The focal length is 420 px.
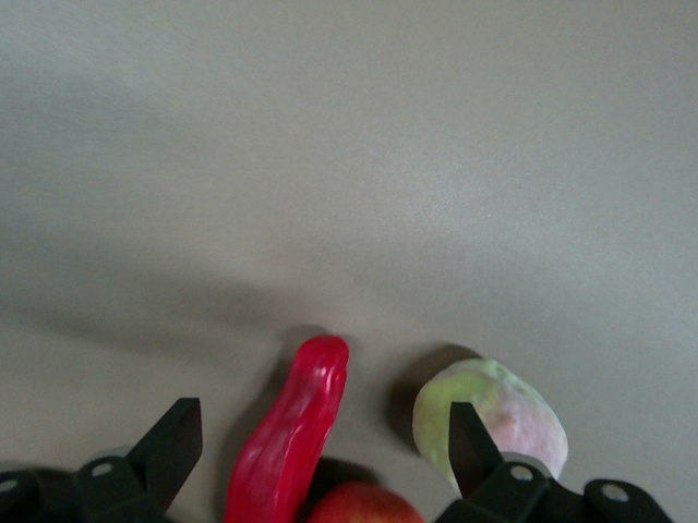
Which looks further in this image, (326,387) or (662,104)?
(662,104)

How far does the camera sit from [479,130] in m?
0.217

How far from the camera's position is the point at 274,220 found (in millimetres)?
209

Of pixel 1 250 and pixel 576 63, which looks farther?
pixel 576 63

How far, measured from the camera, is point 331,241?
21.6 centimetres

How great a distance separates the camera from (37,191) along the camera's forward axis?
0.188m

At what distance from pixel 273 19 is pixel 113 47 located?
0.230ft

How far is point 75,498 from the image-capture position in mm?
97

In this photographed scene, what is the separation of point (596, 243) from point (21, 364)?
309mm

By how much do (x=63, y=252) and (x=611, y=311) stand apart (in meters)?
0.299

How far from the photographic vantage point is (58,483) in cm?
10.7

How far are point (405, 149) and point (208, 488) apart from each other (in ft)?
0.700

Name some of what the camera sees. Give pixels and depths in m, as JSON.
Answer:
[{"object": "chili", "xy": [292, 436], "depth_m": 0.200}]

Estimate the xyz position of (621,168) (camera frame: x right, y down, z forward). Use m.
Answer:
(0.151, -0.055, 0.235)

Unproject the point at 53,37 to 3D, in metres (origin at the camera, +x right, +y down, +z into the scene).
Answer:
(-0.126, -0.097, 0.177)

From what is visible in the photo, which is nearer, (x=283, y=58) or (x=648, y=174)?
(x=283, y=58)

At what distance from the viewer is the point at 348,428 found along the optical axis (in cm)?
24.1

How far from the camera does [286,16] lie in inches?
7.50
